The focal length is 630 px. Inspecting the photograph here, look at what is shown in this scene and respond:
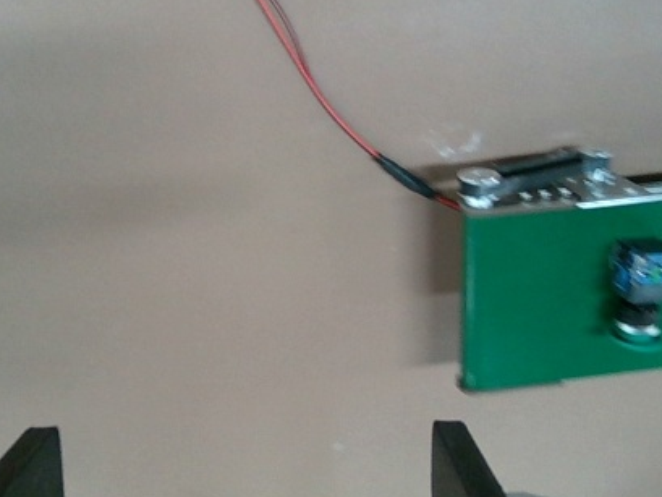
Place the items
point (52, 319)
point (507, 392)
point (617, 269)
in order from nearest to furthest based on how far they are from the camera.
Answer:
point (617, 269) < point (52, 319) < point (507, 392)

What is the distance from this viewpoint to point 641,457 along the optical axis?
2.170ft

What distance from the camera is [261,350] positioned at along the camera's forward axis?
1.803ft

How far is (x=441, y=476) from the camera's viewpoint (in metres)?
0.148

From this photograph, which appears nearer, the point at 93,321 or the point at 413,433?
the point at 93,321

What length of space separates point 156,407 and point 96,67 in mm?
300

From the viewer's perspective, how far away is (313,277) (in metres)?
0.526

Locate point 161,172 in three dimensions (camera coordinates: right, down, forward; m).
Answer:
(-0.131, -0.058, 0.471)

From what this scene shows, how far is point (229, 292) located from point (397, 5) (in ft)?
0.857

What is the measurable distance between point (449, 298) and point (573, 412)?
18.6cm

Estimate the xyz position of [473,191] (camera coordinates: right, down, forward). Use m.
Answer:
(0.098, -0.040, 0.439)

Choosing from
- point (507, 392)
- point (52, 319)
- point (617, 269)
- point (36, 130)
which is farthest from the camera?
point (507, 392)

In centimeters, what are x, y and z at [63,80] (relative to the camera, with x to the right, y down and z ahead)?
(-19.3, -12.1, 43.2)

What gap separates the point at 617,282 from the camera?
478 millimetres

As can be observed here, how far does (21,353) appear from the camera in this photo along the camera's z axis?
1.706 feet

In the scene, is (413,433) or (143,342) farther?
(413,433)

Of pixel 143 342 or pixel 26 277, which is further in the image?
pixel 143 342

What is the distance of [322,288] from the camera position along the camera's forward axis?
1.745 ft

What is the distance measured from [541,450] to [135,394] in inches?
15.49

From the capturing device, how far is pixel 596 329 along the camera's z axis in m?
0.497

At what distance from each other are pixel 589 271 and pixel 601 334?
57 mm

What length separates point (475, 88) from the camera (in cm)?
47.6

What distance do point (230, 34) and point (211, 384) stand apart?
0.300 metres
